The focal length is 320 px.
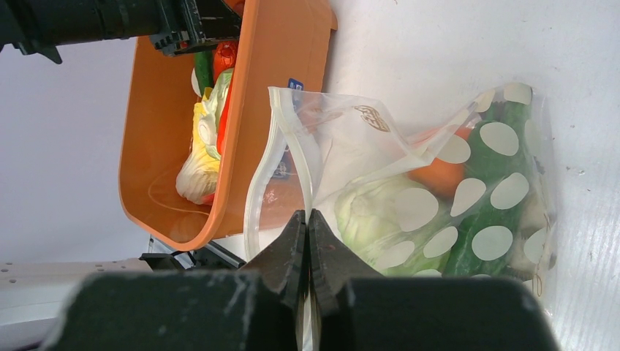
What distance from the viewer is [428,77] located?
0.354 meters

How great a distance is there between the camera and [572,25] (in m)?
0.274

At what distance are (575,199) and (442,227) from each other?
0.130 meters

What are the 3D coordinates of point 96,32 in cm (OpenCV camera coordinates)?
(-19.5, -13.3, 29.8)

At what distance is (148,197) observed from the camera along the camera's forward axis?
489 millimetres

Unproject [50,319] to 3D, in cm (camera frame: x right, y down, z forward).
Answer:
(-29.6, 17.1, 36.6)

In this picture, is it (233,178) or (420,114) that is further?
(420,114)

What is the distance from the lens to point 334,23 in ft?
1.415

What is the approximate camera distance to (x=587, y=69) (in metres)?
0.265

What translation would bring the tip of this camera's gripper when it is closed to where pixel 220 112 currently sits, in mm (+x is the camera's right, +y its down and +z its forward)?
(-95, -89, 215)

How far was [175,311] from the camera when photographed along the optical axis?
0.031 meters

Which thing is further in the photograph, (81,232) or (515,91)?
(81,232)

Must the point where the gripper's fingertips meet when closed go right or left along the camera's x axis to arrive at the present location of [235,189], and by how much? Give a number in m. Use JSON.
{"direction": "left", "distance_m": 0.069}

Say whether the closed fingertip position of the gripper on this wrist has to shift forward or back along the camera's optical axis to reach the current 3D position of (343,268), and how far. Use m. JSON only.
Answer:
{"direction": "back", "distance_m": 0.070}

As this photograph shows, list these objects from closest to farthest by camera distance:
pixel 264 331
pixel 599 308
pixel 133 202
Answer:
pixel 264 331
pixel 599 308
pixel 133 202

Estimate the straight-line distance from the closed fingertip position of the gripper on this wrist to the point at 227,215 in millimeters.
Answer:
194

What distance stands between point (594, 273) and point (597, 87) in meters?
0.155

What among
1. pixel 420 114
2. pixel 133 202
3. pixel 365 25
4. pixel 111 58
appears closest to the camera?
pixel 420 114

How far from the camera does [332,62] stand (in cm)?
44.5

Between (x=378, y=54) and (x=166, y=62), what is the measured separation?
337mm

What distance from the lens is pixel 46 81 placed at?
0.595 metres

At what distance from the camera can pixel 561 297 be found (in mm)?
263

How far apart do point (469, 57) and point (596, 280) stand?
0.764ft

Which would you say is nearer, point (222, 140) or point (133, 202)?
point (222, 140)

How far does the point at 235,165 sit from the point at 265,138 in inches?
2.06

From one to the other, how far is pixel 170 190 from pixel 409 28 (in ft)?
1.391

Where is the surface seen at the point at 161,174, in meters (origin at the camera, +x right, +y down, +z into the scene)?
(-0.235, 0.001, 0.522)
